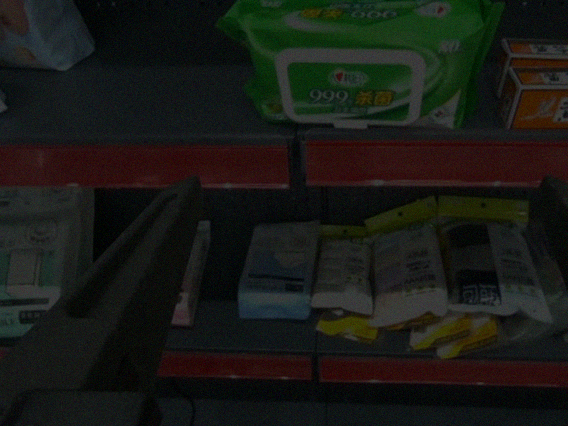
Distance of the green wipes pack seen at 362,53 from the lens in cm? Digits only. 31.4
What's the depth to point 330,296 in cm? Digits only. 71.1
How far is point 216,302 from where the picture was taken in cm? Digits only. 77.6
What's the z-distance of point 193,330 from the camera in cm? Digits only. 74.2
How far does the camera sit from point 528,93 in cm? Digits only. 33.5
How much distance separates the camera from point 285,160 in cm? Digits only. 38.7
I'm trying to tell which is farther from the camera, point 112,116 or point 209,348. point 209,348
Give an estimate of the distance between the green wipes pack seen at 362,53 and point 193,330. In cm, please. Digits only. 56.3
